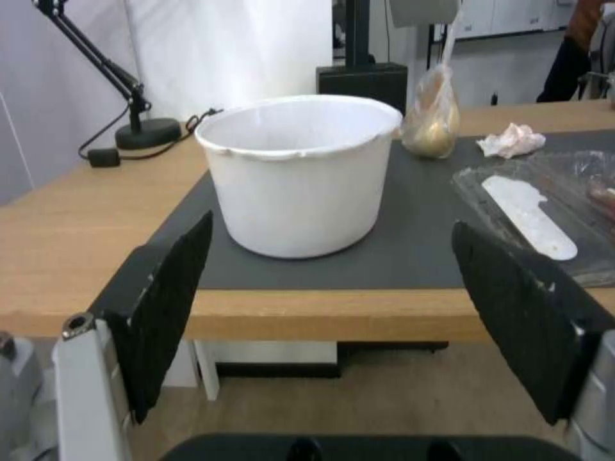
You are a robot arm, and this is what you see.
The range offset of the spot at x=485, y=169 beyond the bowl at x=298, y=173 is 146 mm.
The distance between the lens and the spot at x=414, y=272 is 302 mm.
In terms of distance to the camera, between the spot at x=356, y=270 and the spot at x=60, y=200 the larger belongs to the spot at x=60, y=200.
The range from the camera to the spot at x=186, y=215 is 423 mm.
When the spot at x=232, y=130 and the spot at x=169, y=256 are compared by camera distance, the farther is the spot at x=232, y=130.
